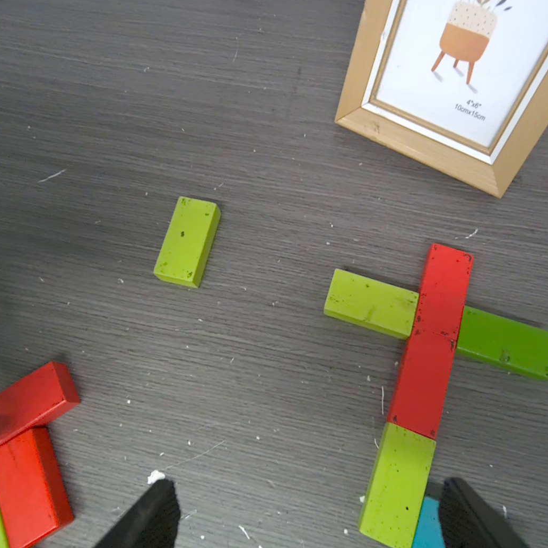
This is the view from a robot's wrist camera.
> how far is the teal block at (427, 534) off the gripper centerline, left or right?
0.06 meters to the right.
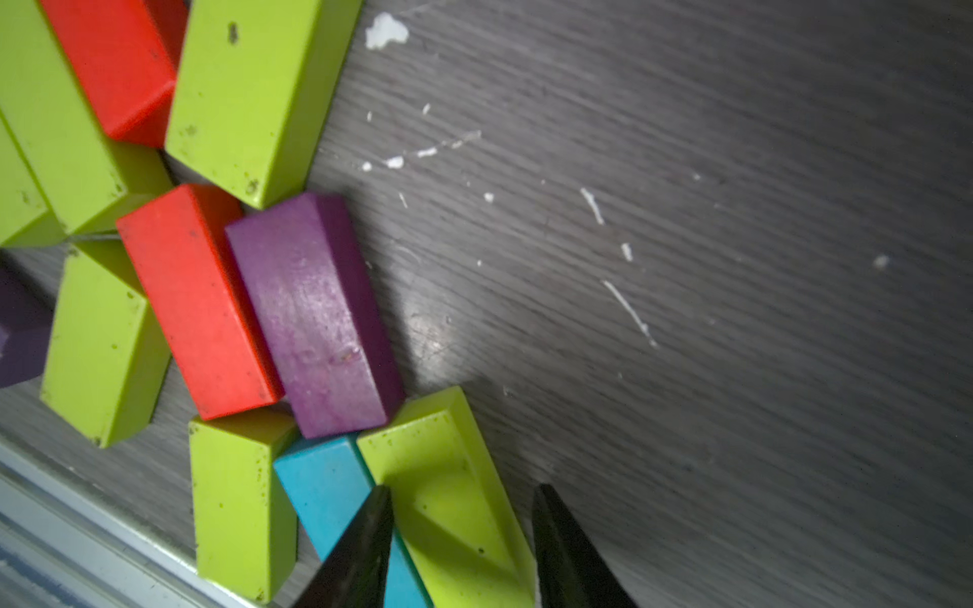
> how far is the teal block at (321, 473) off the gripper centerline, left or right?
0.04 meters to the left.
